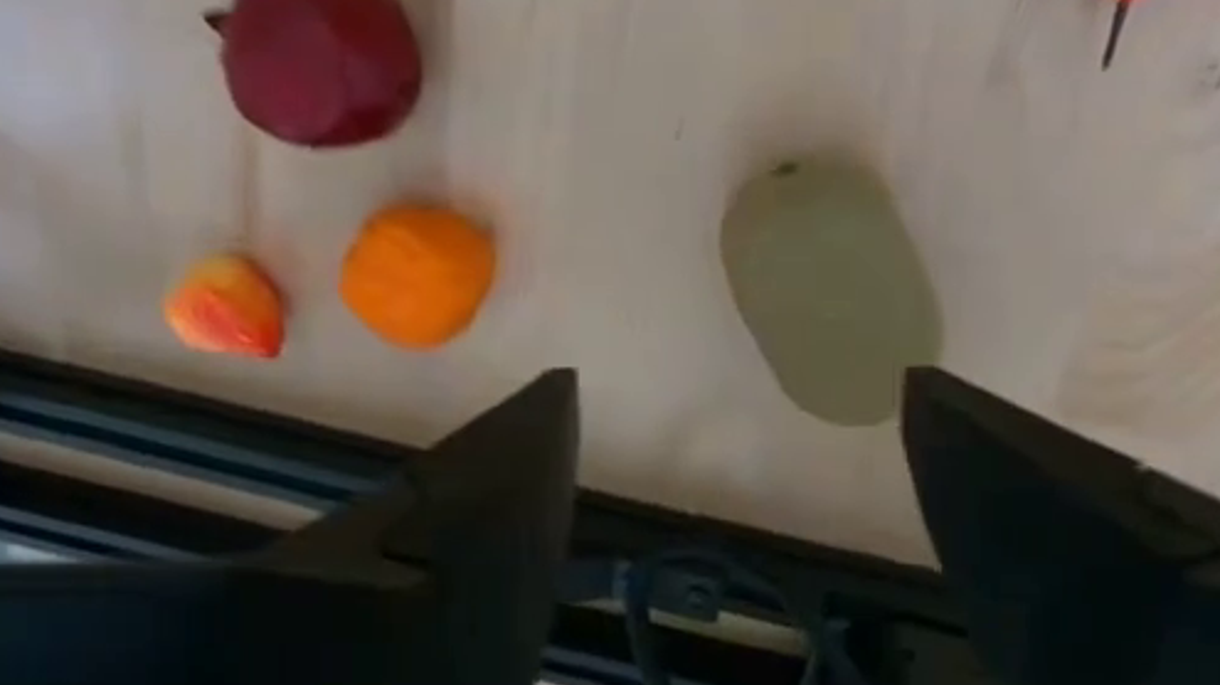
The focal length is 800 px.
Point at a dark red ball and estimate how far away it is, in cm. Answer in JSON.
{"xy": [319, 60], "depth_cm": 19.2}
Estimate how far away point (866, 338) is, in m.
0.202
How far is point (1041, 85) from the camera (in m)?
0.202
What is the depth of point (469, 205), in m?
0.241
